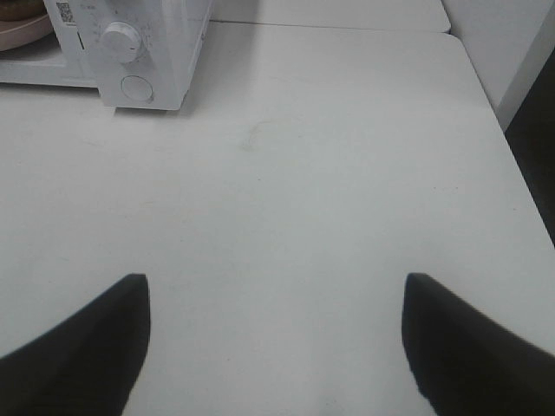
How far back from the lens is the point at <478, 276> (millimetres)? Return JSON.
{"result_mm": 406}

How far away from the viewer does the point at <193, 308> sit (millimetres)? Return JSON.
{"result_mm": 376}

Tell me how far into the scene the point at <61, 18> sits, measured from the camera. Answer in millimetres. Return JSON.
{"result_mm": 442}

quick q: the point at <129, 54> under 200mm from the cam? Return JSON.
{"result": false}

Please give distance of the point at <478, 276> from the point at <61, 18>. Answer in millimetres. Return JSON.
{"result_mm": 480}

